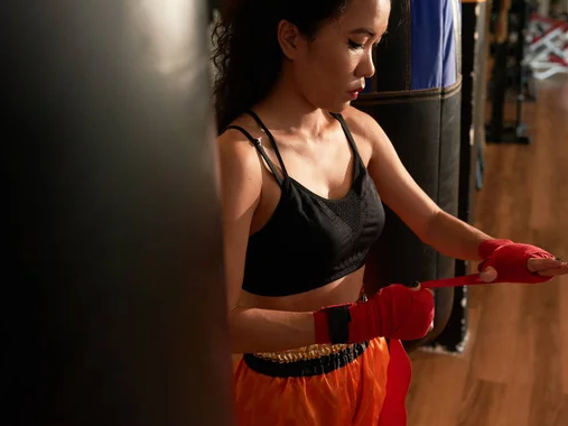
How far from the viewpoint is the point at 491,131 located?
15.2 feet

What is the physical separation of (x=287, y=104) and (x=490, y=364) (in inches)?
59.8

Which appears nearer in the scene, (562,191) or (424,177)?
(424,177)

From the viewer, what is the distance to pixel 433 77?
1396mm

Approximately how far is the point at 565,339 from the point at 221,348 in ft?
7.40

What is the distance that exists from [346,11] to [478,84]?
4.43 ft

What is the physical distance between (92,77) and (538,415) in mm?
2000

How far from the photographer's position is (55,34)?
0.79 feet

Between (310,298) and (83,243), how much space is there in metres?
0.82

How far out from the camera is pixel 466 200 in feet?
6.74

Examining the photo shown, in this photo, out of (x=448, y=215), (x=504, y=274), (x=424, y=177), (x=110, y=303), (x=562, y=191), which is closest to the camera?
(x=110, y=303)

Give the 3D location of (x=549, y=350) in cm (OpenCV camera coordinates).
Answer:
(91, 47, 227)

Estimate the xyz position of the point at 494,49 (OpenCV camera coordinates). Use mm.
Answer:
(1388, -1075, 4357)

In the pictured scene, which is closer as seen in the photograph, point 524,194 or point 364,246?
point 364,246

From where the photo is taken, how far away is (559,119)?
16.6ft

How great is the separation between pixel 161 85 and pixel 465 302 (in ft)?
6.78

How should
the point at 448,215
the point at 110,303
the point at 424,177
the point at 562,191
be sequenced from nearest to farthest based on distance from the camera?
the point at 110,303 < the point at 448,215 < the point at 424,177 < the point at 562,191

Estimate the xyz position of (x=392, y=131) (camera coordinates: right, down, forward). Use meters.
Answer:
(0.23, -0.17, 1.42)

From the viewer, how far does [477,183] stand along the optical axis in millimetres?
3706

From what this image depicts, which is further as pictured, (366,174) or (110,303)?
(366,174)

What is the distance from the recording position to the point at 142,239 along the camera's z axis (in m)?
0.29

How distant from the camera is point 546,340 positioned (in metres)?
2.33

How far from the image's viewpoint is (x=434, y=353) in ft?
7.52
